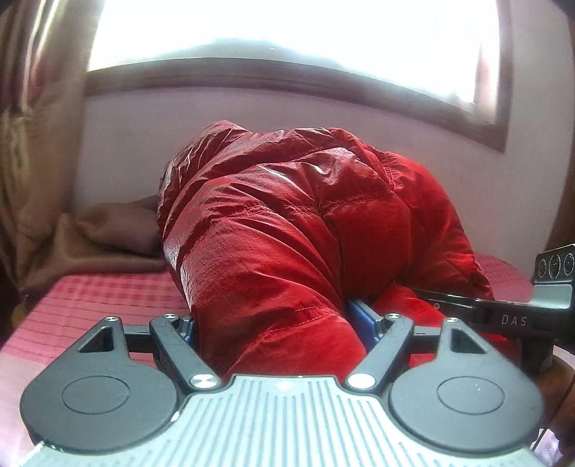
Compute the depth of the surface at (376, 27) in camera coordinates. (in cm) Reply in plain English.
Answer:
From the lens, the surface at (376, 27) is about 39.6 centimetres away.
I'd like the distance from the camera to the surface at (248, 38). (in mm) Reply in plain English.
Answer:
From the viewpoint of this photo, the surface at (248, 38) is 380 millimetres away.
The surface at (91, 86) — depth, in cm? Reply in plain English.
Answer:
The depth of the surface at (91, 86) is 37.1 centimetres.
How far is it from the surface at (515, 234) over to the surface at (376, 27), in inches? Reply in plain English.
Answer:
The distance of the surface at (515, 234) from the surface at (376, 27) is about 26.5 inches.
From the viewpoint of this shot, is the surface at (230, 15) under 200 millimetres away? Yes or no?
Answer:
no
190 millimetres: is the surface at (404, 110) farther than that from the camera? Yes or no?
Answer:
yes
